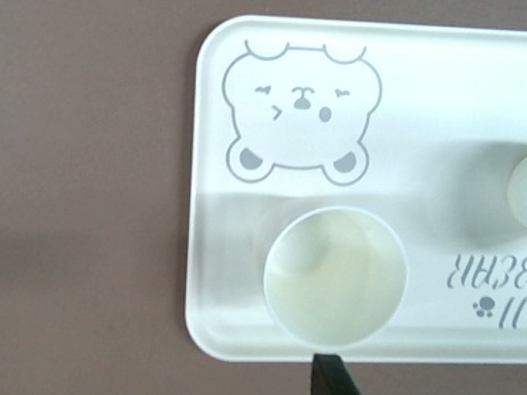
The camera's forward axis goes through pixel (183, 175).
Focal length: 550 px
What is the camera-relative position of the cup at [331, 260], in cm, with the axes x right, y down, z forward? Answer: [9.9, 5.7, 36.6]
